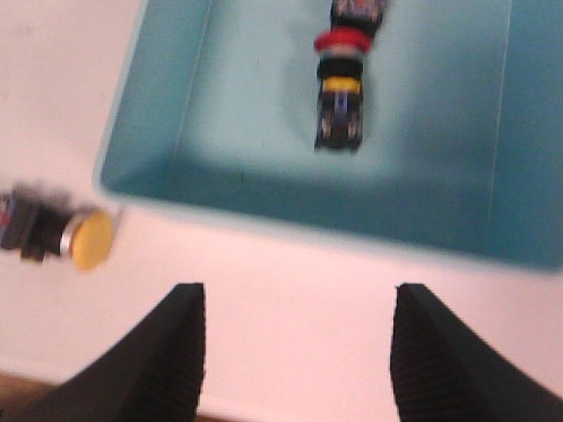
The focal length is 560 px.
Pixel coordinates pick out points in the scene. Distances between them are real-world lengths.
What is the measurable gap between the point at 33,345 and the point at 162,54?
0.198m

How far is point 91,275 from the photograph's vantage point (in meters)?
0.368

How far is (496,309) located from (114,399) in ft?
1.089

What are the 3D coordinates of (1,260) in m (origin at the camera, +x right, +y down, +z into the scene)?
(-0.181, 0.032, 0.371)

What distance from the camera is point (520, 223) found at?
31.6 cm

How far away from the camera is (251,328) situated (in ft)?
1.186

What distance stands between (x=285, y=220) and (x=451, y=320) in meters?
0.277

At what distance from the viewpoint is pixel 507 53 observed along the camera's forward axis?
0.384 meters

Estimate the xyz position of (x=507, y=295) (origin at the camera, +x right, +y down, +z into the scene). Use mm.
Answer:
(147, 55, 362)

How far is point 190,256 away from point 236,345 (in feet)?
0.213

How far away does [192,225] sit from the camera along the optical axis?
1.223ft

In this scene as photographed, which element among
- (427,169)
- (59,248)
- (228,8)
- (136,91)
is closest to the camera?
(136,91)

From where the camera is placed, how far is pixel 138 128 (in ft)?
1.025

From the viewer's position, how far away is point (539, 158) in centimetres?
30.8

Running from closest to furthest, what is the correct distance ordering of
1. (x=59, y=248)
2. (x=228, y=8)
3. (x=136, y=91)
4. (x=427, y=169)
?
(x=136, y=91)
(x=59, y=248)
(x=427, y=169)
(x=228, y=8)

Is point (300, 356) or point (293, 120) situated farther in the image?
point (293, 120)

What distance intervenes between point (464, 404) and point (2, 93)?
1.311ft

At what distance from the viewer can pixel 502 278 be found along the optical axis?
36.4 cm

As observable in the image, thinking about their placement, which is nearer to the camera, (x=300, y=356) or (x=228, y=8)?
(x=300, y=356)

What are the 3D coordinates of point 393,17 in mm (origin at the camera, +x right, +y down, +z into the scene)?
(81, -140, 397)

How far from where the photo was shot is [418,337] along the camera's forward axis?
0.090 metres

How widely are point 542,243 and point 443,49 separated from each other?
16.8 cm

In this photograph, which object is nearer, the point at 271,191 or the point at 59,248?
the point at 59,248
